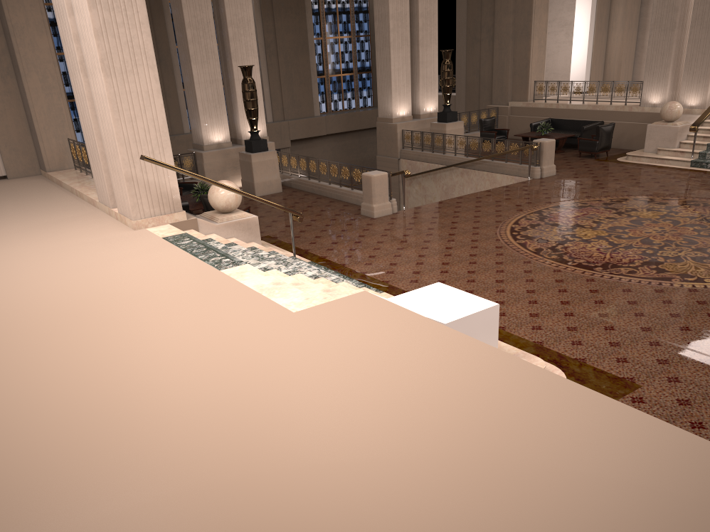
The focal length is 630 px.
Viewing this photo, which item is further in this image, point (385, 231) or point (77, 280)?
point (385, 231)

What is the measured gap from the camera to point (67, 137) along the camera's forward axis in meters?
13.1

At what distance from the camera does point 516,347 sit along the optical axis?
666cm

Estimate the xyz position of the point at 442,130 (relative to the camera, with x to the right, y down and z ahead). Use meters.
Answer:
(2.42, -3.70, 17.87)

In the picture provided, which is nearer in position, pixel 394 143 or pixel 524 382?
pixel 524 382

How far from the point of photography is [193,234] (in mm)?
8698

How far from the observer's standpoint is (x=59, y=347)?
5.02m

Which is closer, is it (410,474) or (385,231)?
(410,474)

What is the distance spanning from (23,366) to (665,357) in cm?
586

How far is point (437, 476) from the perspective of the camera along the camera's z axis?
316 cm

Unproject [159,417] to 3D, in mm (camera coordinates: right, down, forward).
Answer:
(-1238, 959, 3884)

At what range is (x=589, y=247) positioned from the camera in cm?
980

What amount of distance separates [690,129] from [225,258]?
1240 cm

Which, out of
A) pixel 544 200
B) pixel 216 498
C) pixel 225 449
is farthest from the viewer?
pixel 544 200

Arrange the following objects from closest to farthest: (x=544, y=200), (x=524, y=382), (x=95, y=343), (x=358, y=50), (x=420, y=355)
(x=524, y=382)
(x=420, y=355)
(x=95, y=343)
(x=544, y=200)
(x=358, y=50)

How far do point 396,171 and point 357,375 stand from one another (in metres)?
15.0

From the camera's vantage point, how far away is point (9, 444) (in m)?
3.70

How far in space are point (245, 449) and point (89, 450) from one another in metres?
0.93

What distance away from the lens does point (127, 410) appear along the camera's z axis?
399 cm

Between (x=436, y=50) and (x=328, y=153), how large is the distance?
7.89m

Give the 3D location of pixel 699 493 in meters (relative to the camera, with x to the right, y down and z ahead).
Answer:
(1.66, 1.09, 2.92)

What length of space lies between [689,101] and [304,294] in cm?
1438

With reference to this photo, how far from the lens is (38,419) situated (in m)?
3.95
